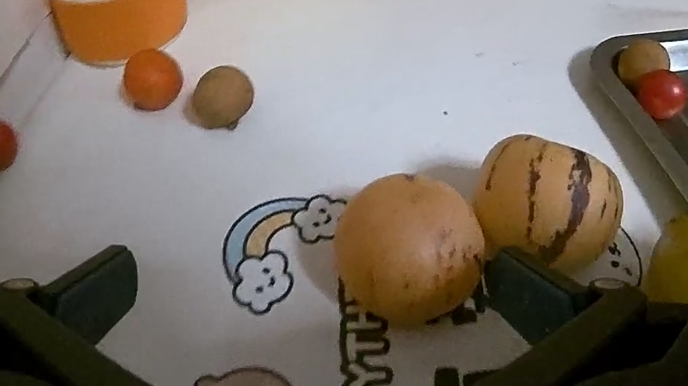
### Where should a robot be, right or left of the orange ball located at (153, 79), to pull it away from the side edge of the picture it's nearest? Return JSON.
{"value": "right"}

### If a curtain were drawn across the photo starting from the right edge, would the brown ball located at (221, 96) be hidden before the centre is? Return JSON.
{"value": "no"}

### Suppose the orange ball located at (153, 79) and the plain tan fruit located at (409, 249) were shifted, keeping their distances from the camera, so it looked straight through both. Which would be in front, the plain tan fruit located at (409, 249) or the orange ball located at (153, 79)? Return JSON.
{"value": "the plain tan fruit"}

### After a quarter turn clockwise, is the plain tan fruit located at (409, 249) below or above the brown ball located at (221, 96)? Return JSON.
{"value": "below"}

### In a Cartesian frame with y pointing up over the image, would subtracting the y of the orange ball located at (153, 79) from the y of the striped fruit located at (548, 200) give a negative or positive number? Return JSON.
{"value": "negative"}

